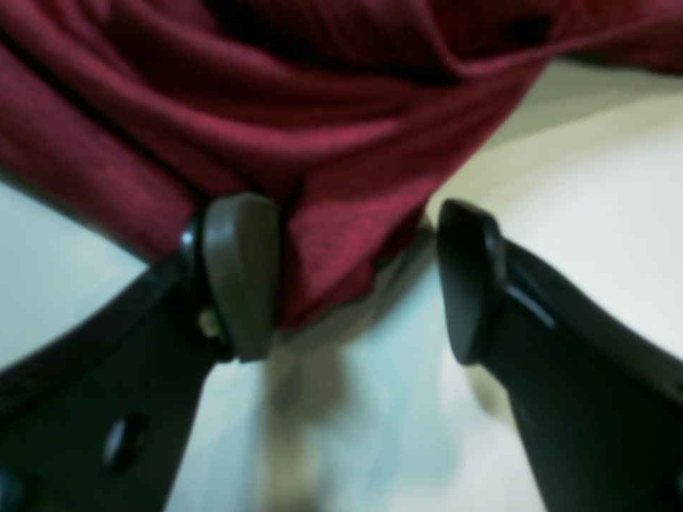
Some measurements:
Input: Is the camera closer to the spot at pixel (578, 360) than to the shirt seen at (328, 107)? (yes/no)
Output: yes
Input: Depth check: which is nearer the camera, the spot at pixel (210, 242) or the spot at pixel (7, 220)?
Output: That's the spot at pixel (210, 242).
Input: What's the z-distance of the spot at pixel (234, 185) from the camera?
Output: 12.8 cm, roughly.
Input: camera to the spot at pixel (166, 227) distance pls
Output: About 12.6 cm from the camera.
